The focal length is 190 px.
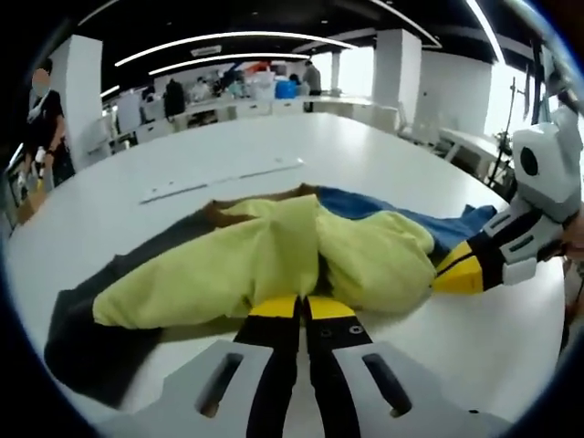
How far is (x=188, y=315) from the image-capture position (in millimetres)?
99

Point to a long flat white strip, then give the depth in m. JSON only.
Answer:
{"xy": [219, 178], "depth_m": 0.291}

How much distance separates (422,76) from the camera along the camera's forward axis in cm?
279.5

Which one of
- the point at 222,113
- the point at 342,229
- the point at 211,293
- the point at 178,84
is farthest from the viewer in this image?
the point at 222,113

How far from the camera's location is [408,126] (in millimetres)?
2659

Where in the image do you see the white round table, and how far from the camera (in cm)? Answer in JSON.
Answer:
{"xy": [365, 151], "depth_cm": 42.0}

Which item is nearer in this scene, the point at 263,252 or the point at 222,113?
the point at 263,252

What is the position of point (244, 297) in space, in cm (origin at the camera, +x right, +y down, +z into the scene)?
(-3.6, 5.2, 11.2)

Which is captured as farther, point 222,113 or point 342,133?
point 222,113

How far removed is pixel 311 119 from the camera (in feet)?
2.38

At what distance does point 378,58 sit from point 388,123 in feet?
5.62

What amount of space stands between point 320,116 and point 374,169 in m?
0.59

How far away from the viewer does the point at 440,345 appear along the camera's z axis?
3.69 inches

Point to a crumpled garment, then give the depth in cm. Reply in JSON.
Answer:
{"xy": [274, 255], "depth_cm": 11.3}

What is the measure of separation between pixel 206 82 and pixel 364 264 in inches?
246.70

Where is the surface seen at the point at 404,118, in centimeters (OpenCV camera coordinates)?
(176.8, -165.1, 262.9)

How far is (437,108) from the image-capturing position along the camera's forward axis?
2854 millimetres

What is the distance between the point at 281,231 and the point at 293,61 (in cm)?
662.5

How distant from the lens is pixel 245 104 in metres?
1.82

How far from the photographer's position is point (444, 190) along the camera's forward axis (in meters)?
0.29
